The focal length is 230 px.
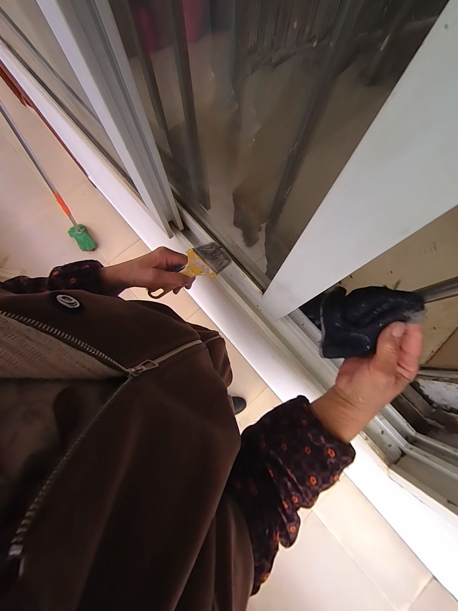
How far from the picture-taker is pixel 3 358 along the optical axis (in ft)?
0.447

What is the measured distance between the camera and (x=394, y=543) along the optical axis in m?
1.178

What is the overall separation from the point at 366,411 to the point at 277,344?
178 mm

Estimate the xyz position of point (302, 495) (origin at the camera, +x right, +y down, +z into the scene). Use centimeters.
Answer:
(8.7, 22.5, 26.6)

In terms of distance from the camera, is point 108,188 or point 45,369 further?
point 108,188

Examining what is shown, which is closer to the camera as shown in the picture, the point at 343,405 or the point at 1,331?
the point at 1,331

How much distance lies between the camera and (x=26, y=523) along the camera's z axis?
9.5 cm

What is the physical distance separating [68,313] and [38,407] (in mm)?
93

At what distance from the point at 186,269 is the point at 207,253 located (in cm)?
5.1

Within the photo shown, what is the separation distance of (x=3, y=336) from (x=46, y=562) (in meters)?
0.118

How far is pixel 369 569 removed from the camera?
47.84 inches

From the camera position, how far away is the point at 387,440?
40.3 cm

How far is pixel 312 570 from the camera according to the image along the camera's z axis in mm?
1343

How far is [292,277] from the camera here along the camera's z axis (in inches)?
9.43

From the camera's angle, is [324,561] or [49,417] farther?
[324,561]

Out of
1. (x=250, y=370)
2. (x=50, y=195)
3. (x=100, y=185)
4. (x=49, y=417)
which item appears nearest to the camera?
(x=49, y=417)

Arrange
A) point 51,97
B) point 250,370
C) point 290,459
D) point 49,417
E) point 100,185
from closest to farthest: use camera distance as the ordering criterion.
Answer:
point 49,417 < point 290,459 < point 51,97 < point 250,370 < point 100,185

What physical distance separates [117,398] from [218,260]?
0.236m

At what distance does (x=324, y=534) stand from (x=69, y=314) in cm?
198.4

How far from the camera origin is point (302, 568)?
53.54 inches

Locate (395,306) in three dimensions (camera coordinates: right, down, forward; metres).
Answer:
(0.190, 0.001, 0.257)

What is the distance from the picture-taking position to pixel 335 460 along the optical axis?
0.259m

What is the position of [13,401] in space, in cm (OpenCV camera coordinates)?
(-13.1, 5.8, 13.6)
